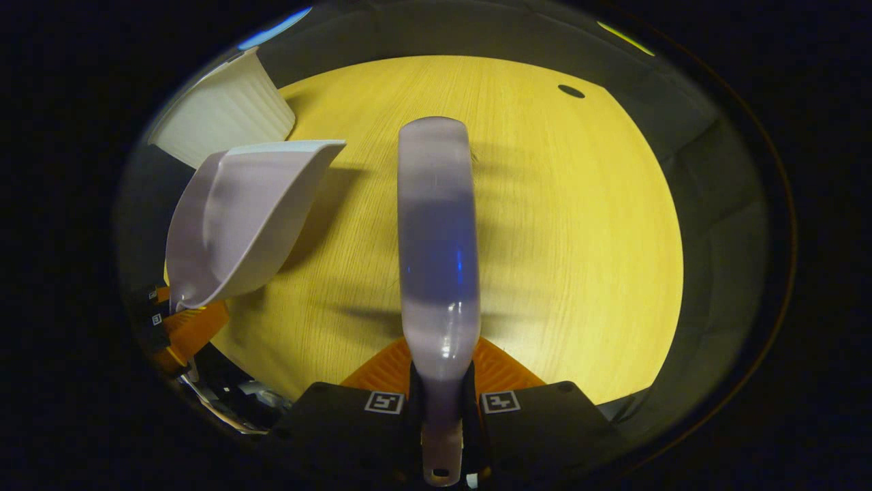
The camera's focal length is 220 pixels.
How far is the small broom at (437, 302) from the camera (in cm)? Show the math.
Physical span ~ 3.5 cm
Endpoints: (401, 304), (479, 301)
Span in the image = sqrt((479 - 401)**2 + (304 - 301)**2) = 78 px
Distance from the camera = focal length * physical span / span in the image = 220 * 3.5 / 78 = 9.9 cm
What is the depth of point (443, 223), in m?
0.09
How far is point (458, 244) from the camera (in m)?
0.09
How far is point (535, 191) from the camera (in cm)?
17.2
